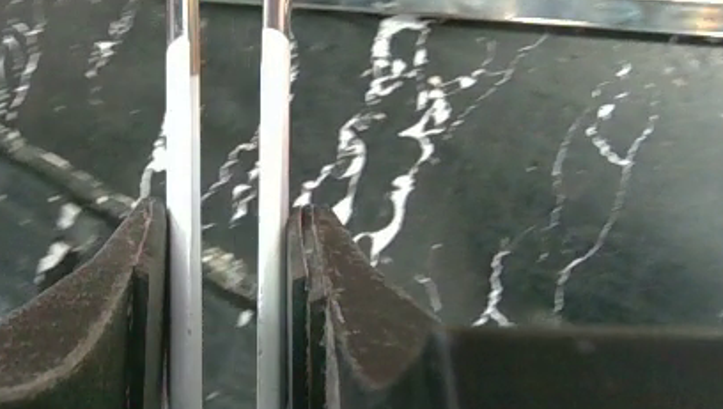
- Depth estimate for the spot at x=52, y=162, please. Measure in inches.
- Around 12.7 inches.
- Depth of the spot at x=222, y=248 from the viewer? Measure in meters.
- Estimated at 0.296 meters.
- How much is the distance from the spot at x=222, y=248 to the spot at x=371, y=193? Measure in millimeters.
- My estimate is 65 millimeters.
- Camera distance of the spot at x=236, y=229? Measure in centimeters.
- It's roughly 29.3 centimeters from the lens.
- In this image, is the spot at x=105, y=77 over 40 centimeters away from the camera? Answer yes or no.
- no
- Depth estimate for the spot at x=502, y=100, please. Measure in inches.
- It's 10.1 inches away.
